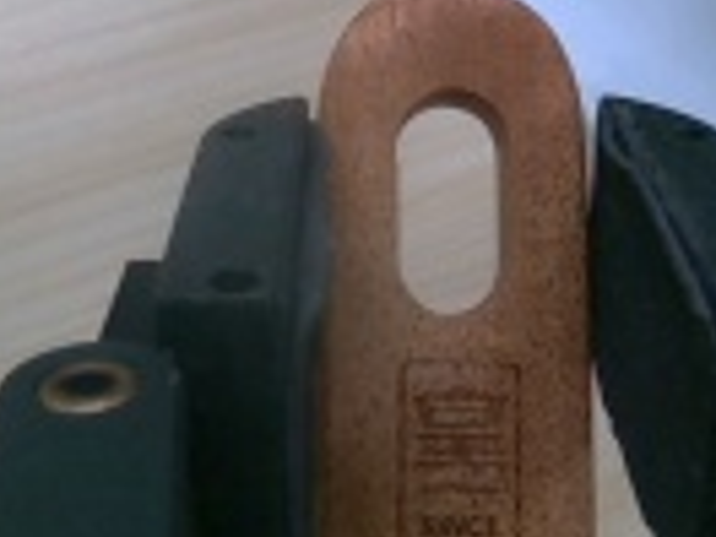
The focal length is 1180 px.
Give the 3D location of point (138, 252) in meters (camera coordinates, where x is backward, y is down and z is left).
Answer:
(-0.222, -0.003, 0.041)

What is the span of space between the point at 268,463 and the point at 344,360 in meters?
0.02

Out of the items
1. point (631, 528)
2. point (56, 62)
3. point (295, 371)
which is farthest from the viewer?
point (56, 62)

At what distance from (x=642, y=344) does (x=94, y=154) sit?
0.17 meters

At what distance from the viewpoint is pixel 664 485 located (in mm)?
83

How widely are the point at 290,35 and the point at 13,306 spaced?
0.09m

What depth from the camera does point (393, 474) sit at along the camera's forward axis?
0.291 feet

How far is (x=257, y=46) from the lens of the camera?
256 millimetres

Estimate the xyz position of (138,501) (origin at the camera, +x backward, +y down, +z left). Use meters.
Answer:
(-0.062, 0.012, 0.011)

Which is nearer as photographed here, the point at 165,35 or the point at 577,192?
the point at 577,192

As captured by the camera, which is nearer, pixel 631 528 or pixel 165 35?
pixel 631 528

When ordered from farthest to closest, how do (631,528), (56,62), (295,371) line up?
(56,62), (631,528), (295,371)

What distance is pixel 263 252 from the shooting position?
0.08 m

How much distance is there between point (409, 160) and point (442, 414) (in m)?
0.16

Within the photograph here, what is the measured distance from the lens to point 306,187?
86mm

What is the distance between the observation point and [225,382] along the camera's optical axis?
0.07m

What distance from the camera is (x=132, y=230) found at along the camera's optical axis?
0.22 m

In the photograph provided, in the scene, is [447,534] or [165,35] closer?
[447,534]

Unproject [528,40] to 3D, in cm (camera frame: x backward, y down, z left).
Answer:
(-9.1, -1.8, -1.3)

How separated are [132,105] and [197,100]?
1.4cm

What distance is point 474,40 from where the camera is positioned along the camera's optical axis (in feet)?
0.30

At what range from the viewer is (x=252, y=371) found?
0.07 meters

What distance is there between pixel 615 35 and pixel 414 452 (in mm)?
196
